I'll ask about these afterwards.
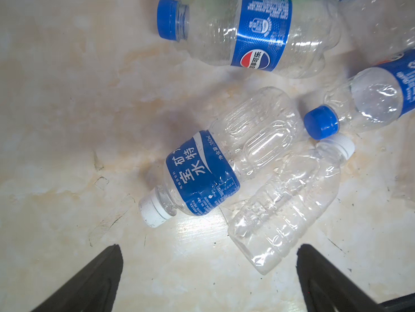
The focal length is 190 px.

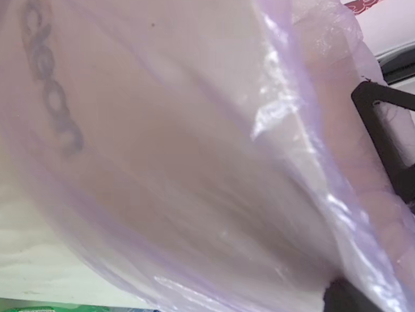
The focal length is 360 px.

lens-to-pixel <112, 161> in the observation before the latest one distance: 207 mm
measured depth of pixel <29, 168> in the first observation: 201 mm
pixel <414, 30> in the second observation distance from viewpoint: 694 mm
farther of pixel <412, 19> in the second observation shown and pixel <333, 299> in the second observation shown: pixel <412, 19> in the second observation shown
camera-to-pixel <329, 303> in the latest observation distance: 98 mm
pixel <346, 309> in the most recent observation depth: 95 mm
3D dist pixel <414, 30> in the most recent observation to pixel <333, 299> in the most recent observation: 734 mm
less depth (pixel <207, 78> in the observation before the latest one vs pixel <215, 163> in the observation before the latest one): pixel <215, 163> in the observation before the latest one
